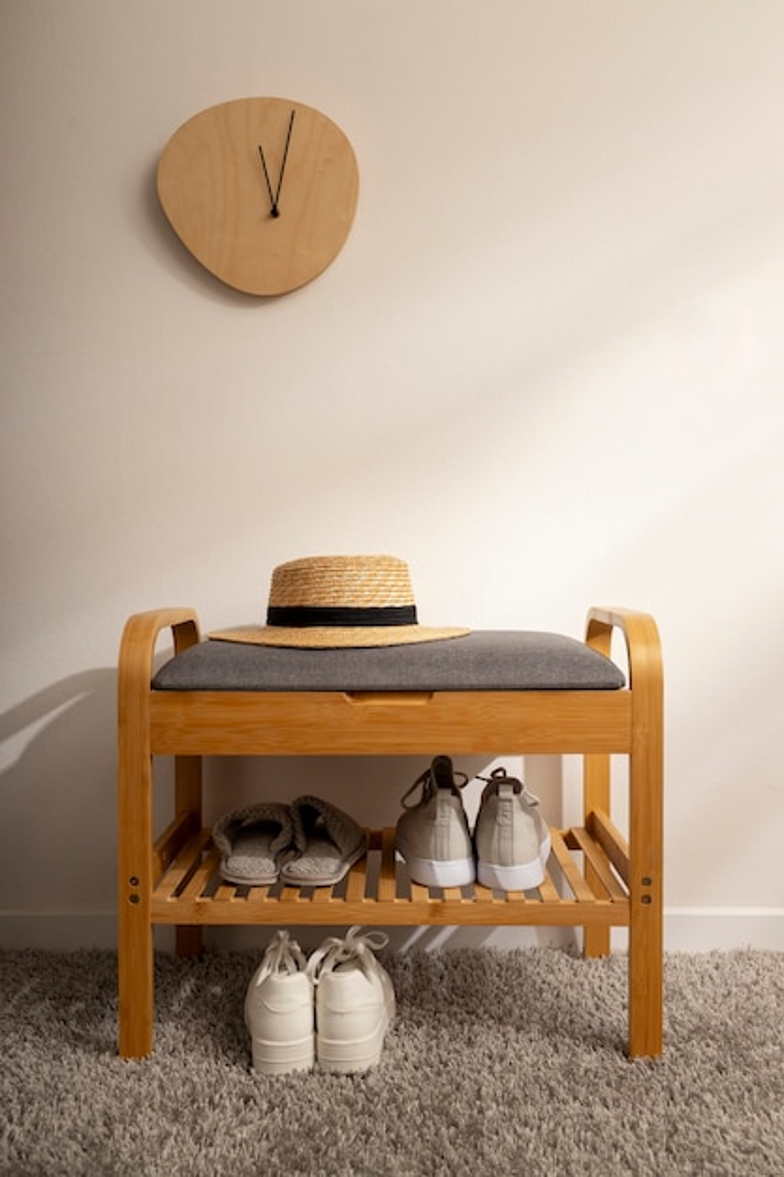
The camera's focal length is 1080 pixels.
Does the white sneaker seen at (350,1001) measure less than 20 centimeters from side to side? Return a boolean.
True

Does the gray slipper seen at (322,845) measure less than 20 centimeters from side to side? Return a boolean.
True

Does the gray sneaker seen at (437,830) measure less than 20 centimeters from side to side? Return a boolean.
True

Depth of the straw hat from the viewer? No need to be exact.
The depth is 131 centimeters.

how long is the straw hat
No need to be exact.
About 31 centimeters, I think.

